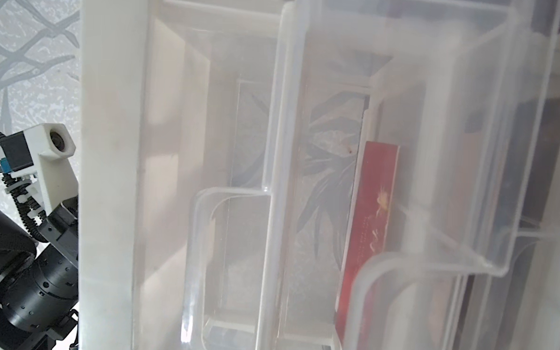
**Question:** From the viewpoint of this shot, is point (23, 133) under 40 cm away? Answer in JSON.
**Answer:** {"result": true}

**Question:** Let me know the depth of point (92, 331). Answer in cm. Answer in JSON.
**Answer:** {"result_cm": 15.6}

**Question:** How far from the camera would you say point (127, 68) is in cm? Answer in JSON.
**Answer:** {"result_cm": 14.2}

